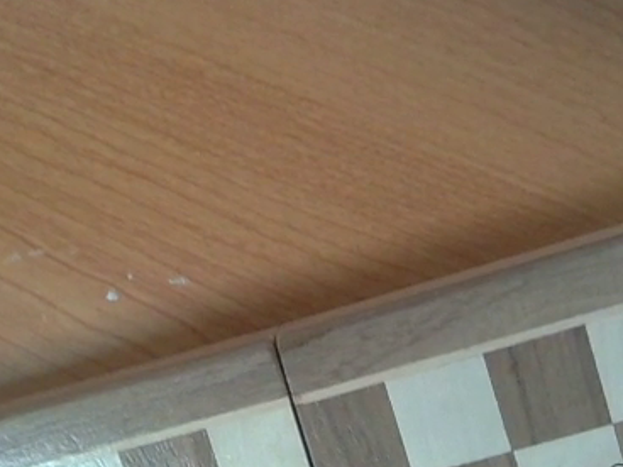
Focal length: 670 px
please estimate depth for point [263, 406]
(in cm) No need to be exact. 20 cm
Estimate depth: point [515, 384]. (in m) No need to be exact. 0.19 m
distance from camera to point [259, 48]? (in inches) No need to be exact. 9 in
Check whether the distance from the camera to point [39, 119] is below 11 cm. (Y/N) N
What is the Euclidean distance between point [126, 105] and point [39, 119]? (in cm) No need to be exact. 3 cm
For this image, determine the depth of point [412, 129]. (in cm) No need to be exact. 22 cm
